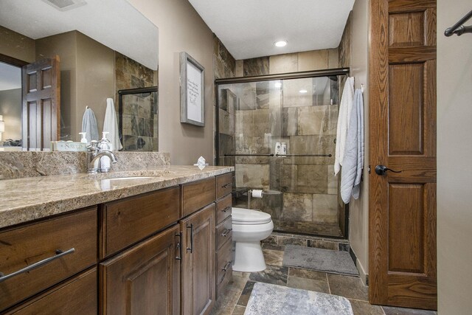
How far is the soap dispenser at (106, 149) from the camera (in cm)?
128.9
